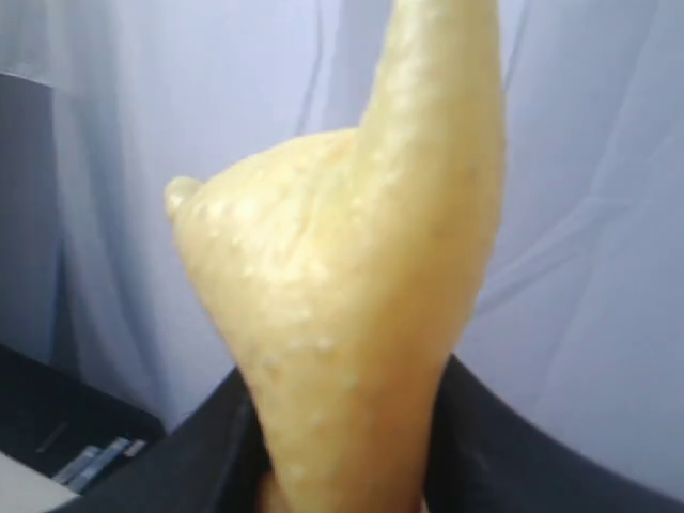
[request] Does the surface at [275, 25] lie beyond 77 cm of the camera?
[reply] No
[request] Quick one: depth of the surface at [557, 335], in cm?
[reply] 44.3 cm
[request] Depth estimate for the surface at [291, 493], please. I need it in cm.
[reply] 6.3 cm
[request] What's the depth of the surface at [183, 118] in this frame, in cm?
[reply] 54.9 cm
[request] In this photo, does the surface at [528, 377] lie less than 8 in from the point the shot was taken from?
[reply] No
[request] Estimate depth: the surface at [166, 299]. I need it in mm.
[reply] 634 mm
